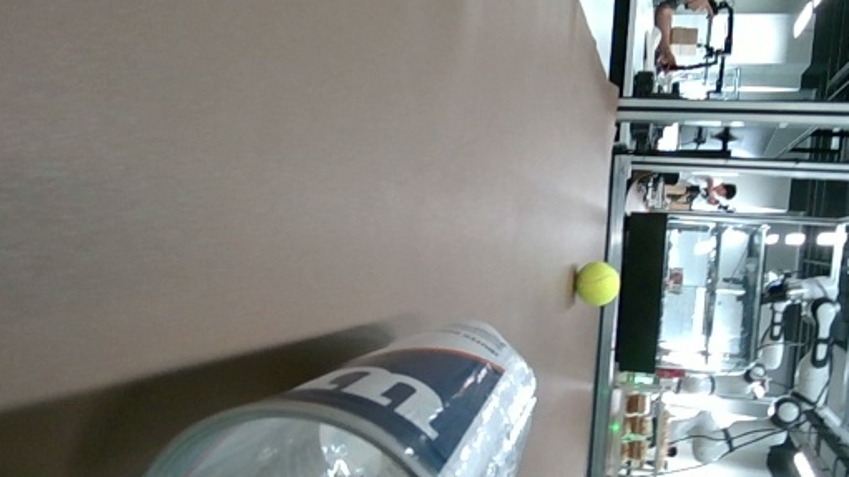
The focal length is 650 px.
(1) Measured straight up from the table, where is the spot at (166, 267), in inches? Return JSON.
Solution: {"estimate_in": 0.0}
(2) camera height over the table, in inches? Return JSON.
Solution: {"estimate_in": 5.1}
